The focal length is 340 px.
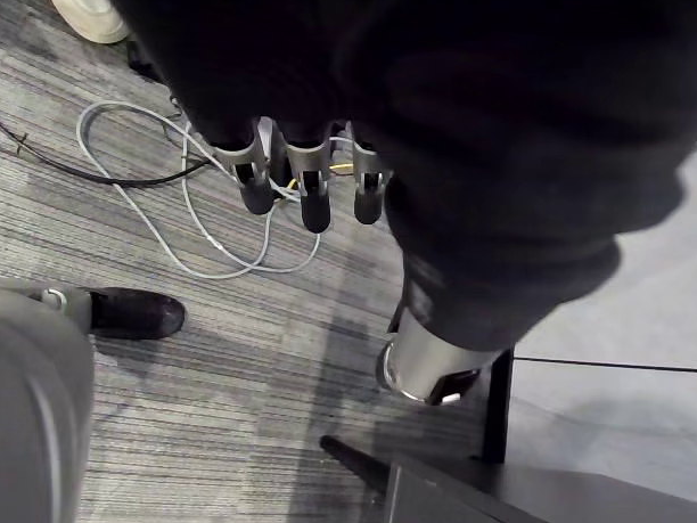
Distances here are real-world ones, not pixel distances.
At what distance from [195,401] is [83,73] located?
1.712 ft

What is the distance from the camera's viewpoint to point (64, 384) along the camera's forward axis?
0.193m

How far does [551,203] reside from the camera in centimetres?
5.1

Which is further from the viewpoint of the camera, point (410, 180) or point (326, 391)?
point (326, 391)

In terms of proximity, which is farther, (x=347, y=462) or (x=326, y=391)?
(x=326, y=391)

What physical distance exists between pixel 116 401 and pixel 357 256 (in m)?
0.449

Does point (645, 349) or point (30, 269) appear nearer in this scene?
point (30, 269)

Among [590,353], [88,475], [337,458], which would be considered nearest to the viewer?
[88,475]

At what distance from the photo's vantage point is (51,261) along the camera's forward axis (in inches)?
18.94

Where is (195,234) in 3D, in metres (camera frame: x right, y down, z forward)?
(-0.245, -0.043, 0.565)

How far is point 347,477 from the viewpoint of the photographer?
607mm

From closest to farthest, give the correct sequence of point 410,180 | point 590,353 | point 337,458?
point 410,180, point 337,458, point 590,353

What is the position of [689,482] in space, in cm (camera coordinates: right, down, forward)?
(51.0, 33.0, 48.8)

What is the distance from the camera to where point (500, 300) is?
0.237ft

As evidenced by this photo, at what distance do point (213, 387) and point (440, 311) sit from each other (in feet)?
1.749

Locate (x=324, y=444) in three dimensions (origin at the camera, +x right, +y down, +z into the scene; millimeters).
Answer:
(-41, 316, 588)

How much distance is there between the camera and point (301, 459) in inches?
22.56

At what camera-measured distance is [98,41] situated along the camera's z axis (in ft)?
1.785

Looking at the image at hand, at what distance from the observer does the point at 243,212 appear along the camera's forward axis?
0.607 m

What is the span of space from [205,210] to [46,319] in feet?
1.221

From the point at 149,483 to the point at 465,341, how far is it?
0.561m

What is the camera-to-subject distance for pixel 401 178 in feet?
0.199

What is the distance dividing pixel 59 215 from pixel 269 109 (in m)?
0.575
